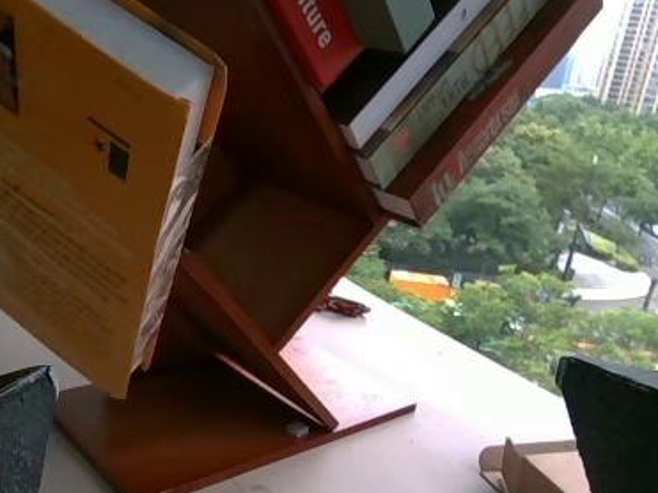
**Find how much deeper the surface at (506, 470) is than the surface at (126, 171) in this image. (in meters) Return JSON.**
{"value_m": 0.230}

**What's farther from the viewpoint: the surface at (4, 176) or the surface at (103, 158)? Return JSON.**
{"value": "surface at (4, 176)"}

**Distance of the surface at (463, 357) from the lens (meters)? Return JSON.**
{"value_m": 0.760}

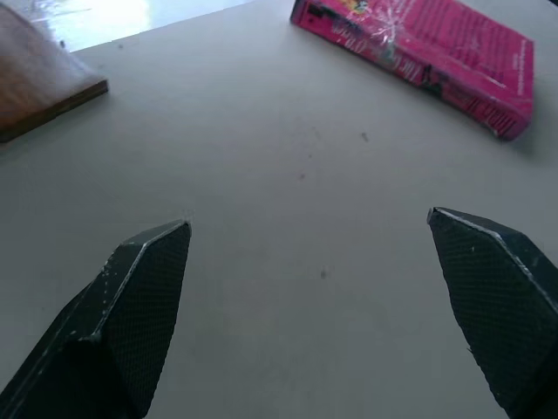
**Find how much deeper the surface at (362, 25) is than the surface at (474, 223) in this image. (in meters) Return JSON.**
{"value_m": 0.212}

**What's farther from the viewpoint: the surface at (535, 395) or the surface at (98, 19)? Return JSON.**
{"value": "surface at (98, 19)"}

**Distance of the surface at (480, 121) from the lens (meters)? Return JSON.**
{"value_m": 0.301}

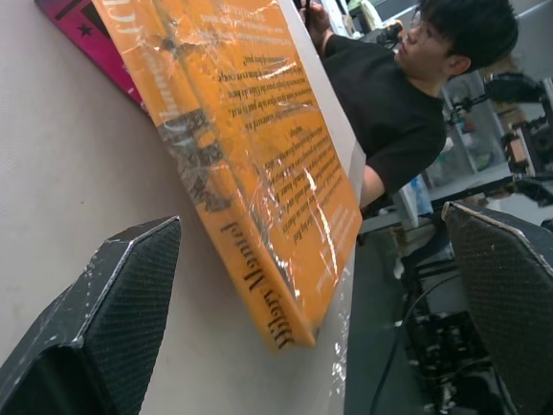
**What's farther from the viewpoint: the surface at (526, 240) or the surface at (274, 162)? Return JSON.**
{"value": "surface at (274, 162)"}

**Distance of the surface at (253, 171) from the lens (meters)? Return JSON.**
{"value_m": 0.176}

